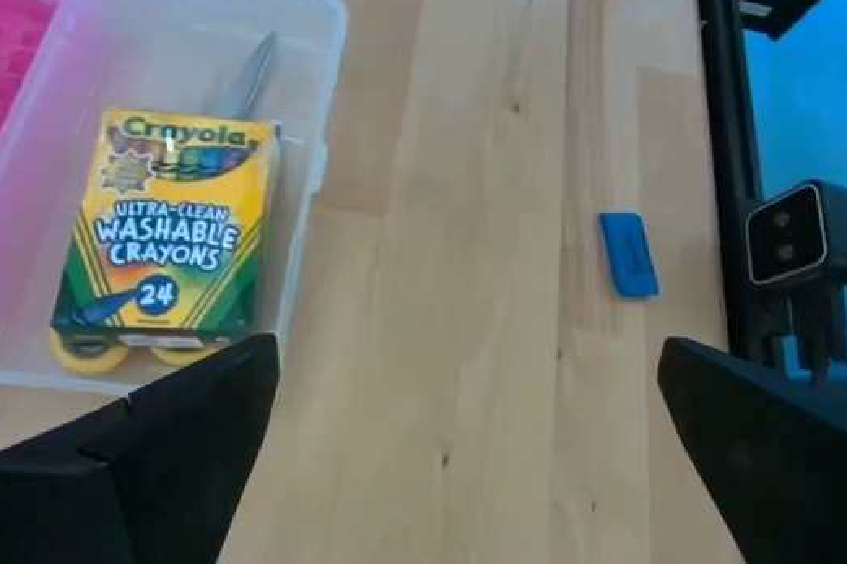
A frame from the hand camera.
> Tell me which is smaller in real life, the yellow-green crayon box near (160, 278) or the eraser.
the eraser
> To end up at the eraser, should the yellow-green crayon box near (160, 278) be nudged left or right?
right
